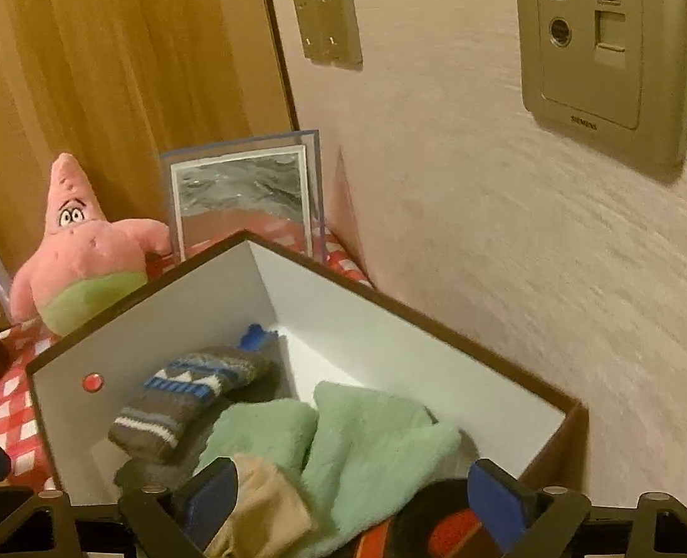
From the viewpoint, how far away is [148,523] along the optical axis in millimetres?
72

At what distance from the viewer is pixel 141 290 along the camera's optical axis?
1.299 feet

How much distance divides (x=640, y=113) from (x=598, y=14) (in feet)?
0.127

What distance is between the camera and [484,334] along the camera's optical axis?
31.2 cm

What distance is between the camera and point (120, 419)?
356 mm

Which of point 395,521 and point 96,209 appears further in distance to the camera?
point 96,209

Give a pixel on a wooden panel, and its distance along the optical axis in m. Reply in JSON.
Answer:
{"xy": [91, 47], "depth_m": 0.518}

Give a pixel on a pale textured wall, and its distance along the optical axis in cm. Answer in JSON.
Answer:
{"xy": [541, 272], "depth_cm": 22.8}

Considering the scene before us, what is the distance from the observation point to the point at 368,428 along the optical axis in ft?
0.979

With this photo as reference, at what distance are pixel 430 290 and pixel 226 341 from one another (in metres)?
0.216

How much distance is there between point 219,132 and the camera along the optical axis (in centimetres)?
64.7

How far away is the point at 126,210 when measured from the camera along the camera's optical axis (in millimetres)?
647

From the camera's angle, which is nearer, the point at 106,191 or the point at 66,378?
the point at 66,378

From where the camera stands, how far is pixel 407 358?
32.1 centimetres

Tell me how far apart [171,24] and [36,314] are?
1.417ft

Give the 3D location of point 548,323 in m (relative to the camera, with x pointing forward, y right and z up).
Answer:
(0.234, 0.109, -0.021)

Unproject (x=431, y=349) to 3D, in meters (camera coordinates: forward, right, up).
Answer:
(0.291, 0.056, -0.044)

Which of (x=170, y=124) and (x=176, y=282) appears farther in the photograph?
(x=170, y=124)

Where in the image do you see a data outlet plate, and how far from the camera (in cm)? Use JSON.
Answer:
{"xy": [602, 40], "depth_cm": 13.2}

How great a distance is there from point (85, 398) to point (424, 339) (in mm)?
312
